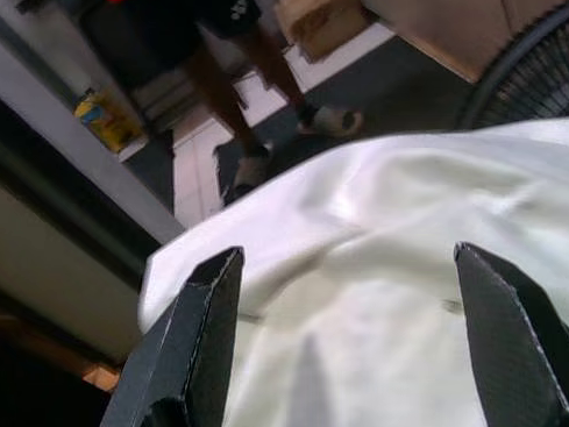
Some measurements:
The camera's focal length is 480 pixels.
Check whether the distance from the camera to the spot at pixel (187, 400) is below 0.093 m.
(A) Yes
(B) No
(A) Yes
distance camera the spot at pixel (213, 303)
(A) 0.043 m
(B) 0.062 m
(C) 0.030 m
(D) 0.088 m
(D) 0.088 m
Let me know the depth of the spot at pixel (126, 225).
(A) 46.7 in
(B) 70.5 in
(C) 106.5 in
(A) 46.7 in
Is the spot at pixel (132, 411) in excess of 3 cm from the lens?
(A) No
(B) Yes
(B) Yes
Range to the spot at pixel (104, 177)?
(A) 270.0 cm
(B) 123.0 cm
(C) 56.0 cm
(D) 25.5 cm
(B) 123.0 cm
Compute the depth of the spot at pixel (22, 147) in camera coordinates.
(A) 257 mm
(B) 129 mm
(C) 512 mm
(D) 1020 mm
(D) 1020 mm
